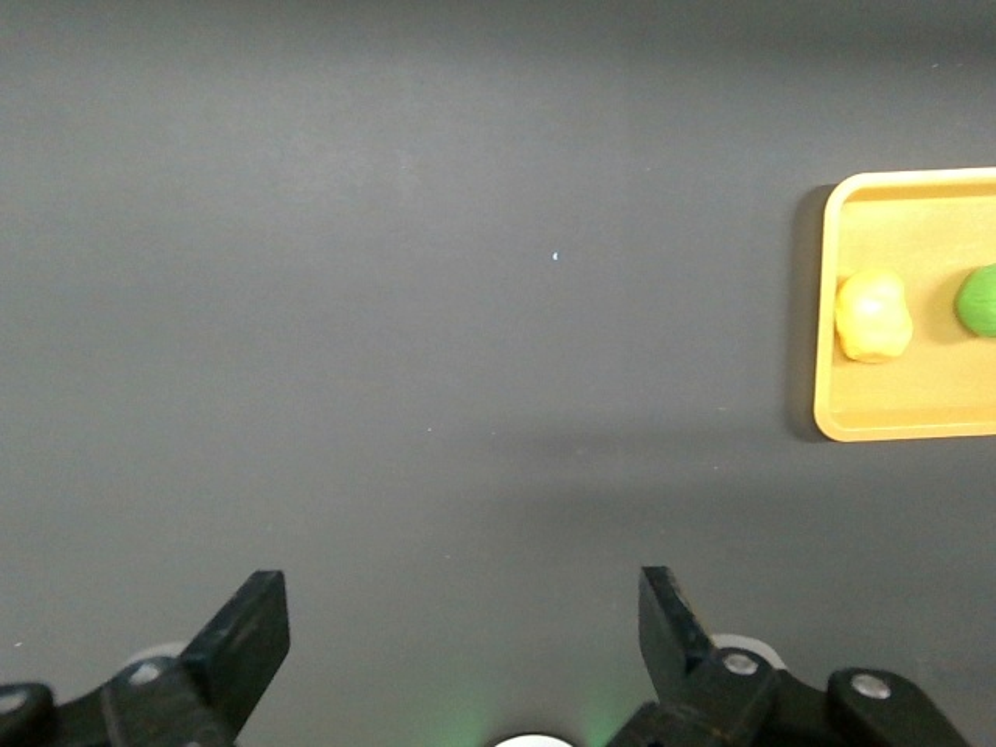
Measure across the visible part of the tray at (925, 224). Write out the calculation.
Real size ≈ 26.5 cm
Edge pixels: (904, 173), (904, 438)
Apparent size = 438 - 173 = 265 px
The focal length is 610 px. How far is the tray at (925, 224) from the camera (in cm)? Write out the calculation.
Distance from the camera = focal length × real size / apparent size = 610 × 26.5 / 265 = 61.0 cm
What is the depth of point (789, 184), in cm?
59.5
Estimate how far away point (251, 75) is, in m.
0.571
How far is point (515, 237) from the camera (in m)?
0.603
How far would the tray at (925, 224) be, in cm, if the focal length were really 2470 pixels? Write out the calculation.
Distance from the camera = focal length × real size / apparent size = 2470 × 26.5 / 265 = 247.0 cm
